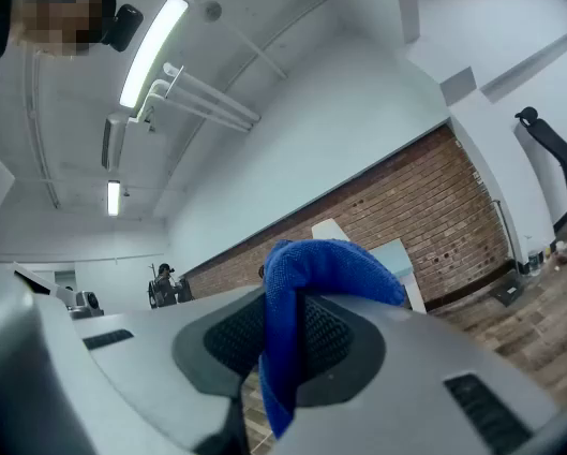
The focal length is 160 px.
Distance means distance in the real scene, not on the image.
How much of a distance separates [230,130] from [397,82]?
2.420 metres

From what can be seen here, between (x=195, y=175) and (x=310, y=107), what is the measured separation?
272.2cm

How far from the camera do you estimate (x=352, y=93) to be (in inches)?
48.90

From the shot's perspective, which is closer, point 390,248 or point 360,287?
point 360,287

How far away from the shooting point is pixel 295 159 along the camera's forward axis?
1699 mm

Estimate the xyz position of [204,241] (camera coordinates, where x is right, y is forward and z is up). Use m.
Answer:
(-1.536, 2.974, -0.304)

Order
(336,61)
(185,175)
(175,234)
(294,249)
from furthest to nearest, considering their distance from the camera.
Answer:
(175,234) → (185,175) → (336,61) → (294,249)

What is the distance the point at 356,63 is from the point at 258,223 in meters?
2.228

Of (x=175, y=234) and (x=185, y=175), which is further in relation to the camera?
(x=175, y=234)

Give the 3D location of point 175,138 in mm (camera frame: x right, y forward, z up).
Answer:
(-1874, 2214, 1476)

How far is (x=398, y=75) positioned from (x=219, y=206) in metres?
2.939

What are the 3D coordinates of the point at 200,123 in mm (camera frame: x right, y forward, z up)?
(-1274, 2011, 1555)

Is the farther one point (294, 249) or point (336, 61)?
point (336, 61)

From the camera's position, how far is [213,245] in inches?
108.93

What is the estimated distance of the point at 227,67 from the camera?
1436 mm

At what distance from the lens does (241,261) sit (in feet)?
8.354

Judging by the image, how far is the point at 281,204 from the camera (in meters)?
1.853

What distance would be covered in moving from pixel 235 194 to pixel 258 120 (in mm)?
1137

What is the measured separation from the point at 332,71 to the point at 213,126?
6.254 ft

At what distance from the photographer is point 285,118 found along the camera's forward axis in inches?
67.87

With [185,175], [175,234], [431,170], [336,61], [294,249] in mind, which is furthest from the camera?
[175,234]

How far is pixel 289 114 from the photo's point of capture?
168.3 centimetres

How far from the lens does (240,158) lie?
7.287 feet
